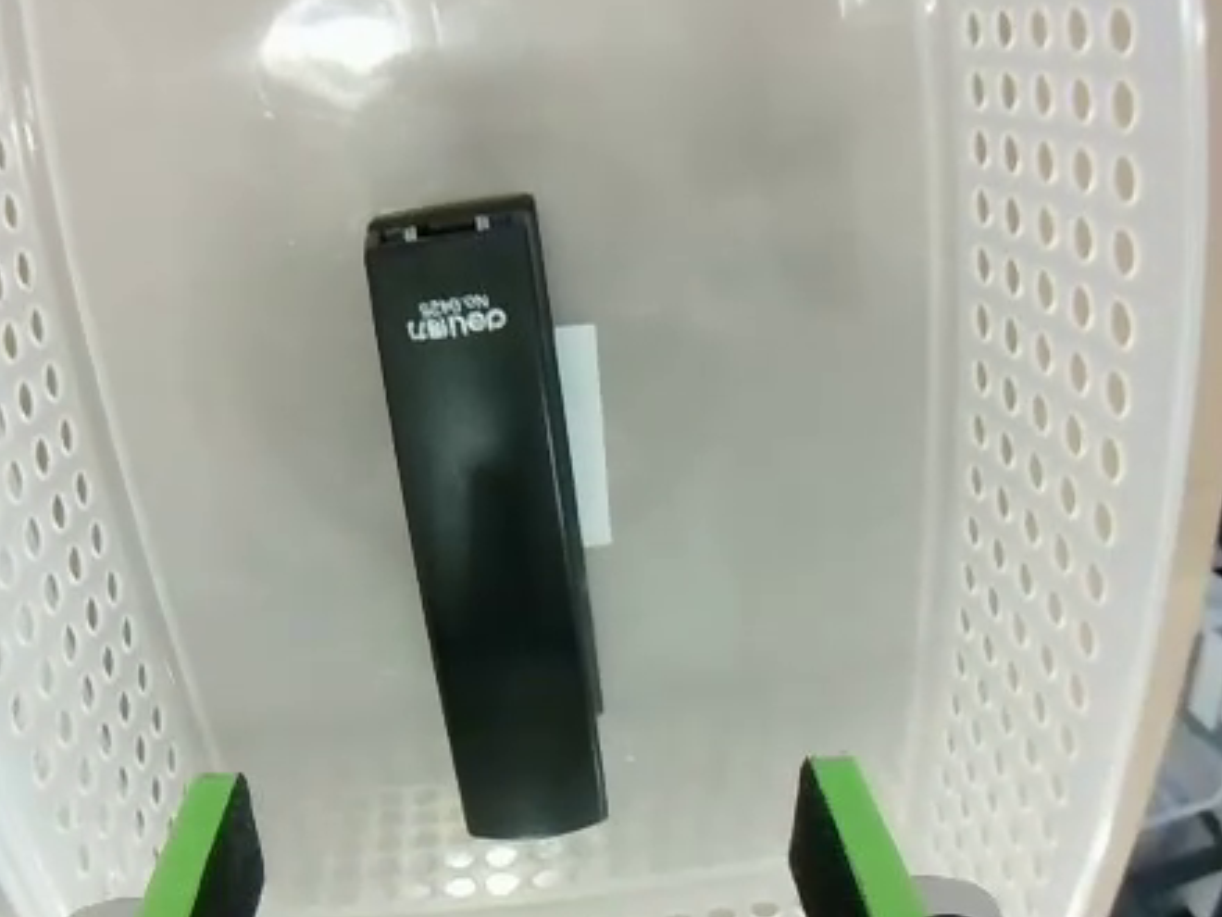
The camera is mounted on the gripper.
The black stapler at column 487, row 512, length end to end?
11.7 cm
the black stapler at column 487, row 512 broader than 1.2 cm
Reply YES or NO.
YES
